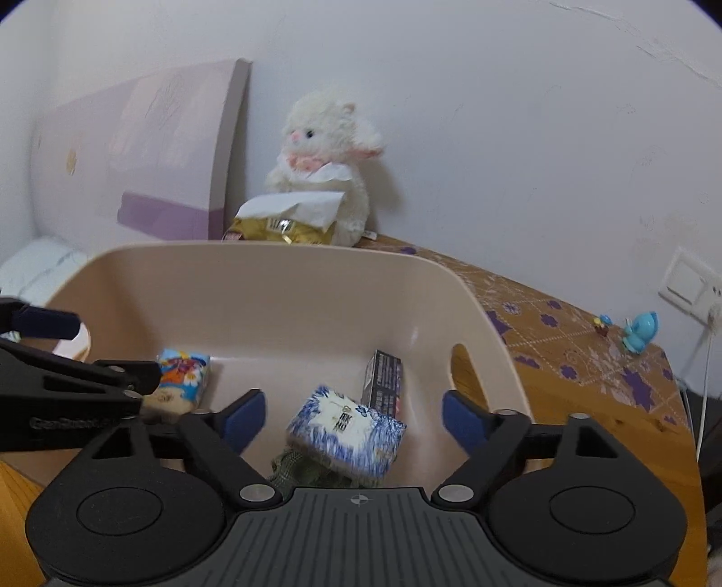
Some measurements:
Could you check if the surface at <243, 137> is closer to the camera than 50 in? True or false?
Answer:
true
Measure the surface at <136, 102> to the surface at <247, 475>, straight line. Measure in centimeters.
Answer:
approx 88.7 cm
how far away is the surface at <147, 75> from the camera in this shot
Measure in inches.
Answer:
It's about 20.4 in away.
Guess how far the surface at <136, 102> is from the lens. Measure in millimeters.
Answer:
That's 550 mm.
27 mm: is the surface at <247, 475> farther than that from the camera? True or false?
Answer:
true
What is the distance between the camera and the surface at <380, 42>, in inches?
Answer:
The camera is 15.2 in from the surface at <380, 42>.
